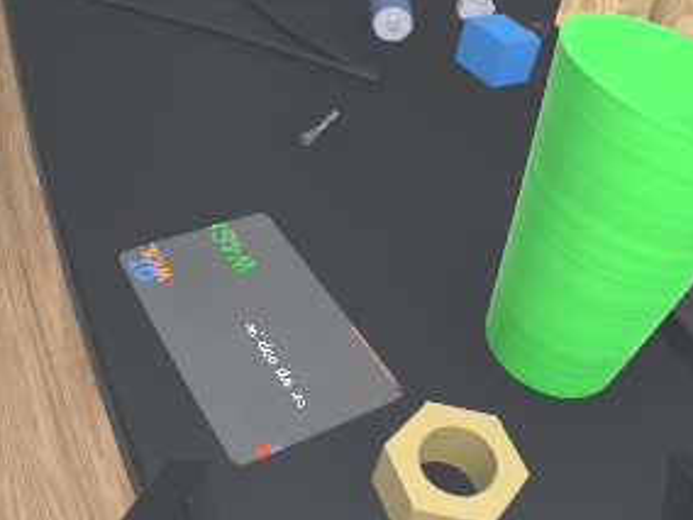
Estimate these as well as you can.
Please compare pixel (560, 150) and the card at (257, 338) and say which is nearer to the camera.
pixel (560, 150)
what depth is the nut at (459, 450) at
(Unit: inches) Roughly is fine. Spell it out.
seven inches
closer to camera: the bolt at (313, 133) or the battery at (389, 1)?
the bolt
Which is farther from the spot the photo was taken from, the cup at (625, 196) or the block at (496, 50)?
the block
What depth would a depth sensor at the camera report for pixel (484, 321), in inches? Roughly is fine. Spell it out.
nine inches
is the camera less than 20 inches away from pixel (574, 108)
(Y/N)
Y
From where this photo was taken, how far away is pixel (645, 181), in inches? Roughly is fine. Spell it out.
six inches
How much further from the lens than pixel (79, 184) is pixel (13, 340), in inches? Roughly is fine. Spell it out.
thirty-five inches
